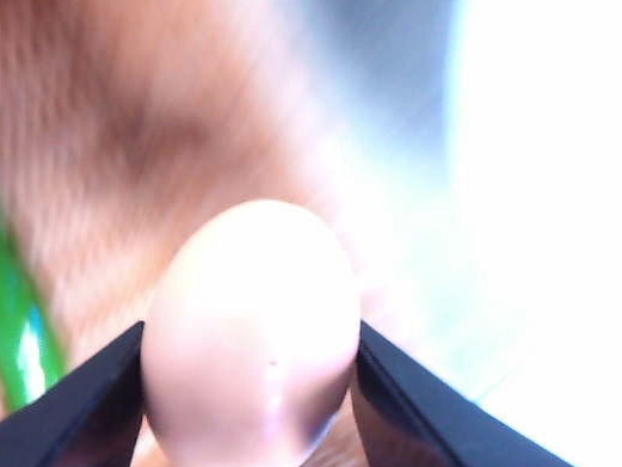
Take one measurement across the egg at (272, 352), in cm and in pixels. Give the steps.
Actual span ≈ 3.9 cm
Edges: (149, 314), (349, 377)
Span in the image = √((349 − 149)² + (377 − 314)²) = 210 px
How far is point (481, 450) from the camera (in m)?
0.07
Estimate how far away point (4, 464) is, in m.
0.07
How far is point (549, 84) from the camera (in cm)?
28.2
